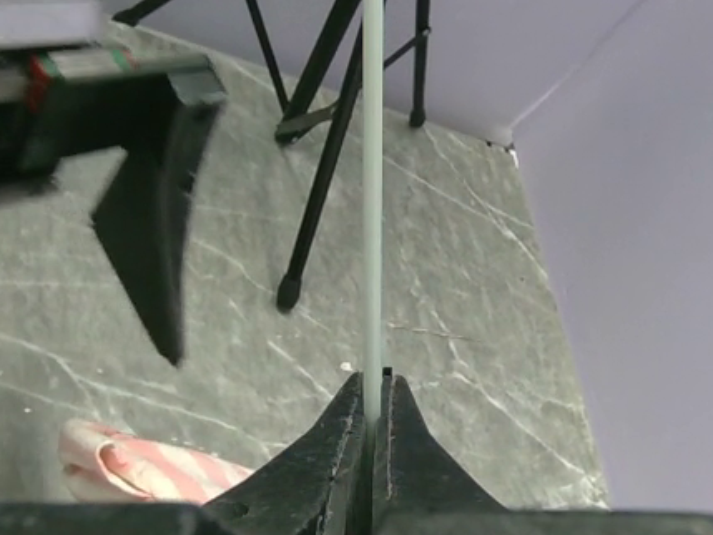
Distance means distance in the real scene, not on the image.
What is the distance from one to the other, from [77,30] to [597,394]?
604 millimetres

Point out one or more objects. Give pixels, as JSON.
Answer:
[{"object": "thin white pole", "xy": [373, 117]}]

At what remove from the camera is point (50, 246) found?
1.573ft

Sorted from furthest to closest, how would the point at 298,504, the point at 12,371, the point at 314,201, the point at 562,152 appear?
the point at 562,152, the point at 314,201, the point at 12,371, the point at 298,504

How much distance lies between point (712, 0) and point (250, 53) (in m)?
0.46

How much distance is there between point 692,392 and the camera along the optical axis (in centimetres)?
56.1

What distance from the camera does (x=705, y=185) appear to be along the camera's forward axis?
0.60 metres

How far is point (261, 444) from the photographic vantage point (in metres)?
0.47

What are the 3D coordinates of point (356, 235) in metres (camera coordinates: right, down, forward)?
(0.001, -0.030, 0.629)

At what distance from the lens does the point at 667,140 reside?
646 mm

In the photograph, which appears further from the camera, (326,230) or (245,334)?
(326,230)

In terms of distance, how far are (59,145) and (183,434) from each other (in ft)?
0.88

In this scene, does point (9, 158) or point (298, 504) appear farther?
point (9, 158)

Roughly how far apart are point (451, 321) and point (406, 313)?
5.1 cm

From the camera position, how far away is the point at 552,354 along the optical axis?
2.196 feet

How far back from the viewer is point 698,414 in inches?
21.70

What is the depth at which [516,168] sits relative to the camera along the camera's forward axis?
2.695 feet

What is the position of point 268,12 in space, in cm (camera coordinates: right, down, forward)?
(-8.8, -25.6, 68.3)
